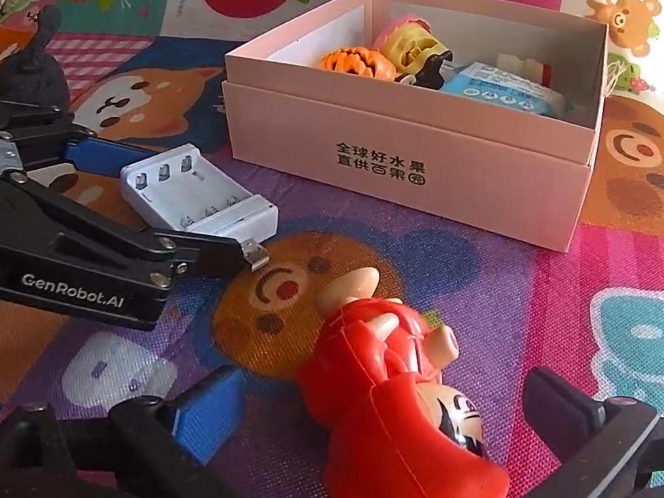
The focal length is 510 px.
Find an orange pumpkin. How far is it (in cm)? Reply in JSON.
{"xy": [361, 61], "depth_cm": 30.8}
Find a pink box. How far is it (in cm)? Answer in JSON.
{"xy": [508, 172], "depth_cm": 22.3}
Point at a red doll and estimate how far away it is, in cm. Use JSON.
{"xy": [406, 441], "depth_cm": 11.0}
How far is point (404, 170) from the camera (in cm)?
24.7
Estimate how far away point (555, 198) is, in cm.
22.1
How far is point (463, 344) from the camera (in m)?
0.201
